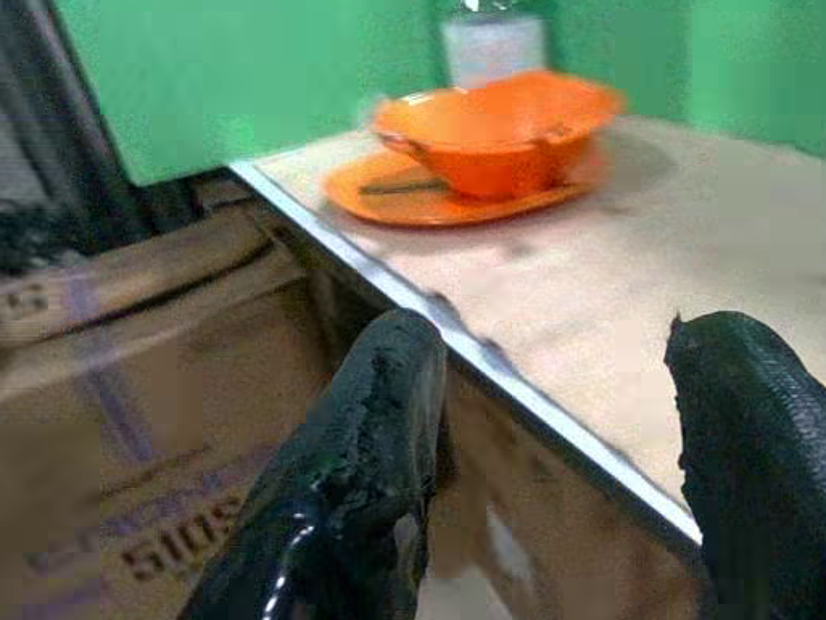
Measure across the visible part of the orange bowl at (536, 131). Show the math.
Real size ≈ 13.3 cm
Edge pixels: (412, 155), (613, 117)
Size in the image = √((613 − 412)² + (155 − 117)²) = 205 px
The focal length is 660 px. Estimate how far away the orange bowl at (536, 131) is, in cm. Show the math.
Distance = focal length × real size / size in the image = 660 × 13.3 / 205 = 42.8 cm
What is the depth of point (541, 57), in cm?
64.9
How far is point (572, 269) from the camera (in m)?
0.369
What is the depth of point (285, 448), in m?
0.067
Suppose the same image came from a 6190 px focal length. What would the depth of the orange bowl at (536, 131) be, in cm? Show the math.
Distance = focal length × real size / size in the image = 6190 × 13.3 / 205 = 401.6 cm
